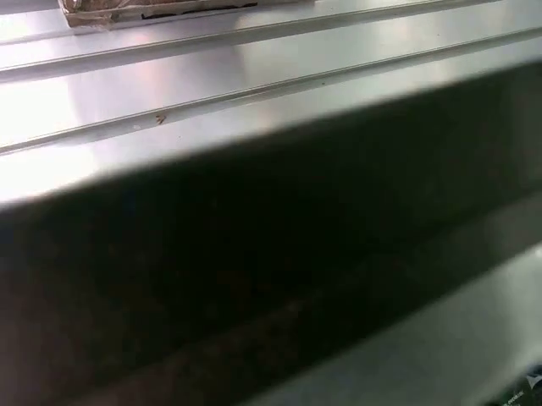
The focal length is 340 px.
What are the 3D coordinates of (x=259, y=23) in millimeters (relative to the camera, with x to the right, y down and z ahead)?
(-7, -123, 222)

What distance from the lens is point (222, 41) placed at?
0.21 metres

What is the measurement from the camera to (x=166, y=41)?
0.666 feet

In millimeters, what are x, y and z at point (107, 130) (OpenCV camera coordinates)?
(-91, -43, 187)

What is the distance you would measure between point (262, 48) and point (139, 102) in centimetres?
8.8

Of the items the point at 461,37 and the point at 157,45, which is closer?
the point at 157,45

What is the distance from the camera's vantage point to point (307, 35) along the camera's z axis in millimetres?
233

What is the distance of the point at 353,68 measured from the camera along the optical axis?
24.0cm

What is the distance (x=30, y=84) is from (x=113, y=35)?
0.05 metres

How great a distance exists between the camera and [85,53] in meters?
0.19

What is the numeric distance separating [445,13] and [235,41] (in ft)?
0.59

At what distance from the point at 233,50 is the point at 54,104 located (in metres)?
0.11

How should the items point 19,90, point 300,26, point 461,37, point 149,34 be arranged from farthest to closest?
point 461,37, point 300,26, point 149,34, point 19,90

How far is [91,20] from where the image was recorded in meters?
0.19

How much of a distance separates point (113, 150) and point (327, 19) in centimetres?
17.3

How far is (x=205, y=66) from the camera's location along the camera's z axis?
20.9 cm

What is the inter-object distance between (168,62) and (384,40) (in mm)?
160

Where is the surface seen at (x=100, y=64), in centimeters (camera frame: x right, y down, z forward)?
(-9.7, -8.2, 19.1)

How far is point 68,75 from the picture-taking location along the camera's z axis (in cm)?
18.4

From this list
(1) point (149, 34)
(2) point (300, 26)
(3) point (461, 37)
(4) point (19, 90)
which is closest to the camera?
(4) point (19, 90)

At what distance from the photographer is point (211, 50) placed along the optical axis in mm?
211

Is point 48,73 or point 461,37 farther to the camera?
point 461,37

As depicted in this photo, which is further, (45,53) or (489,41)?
(489,41)
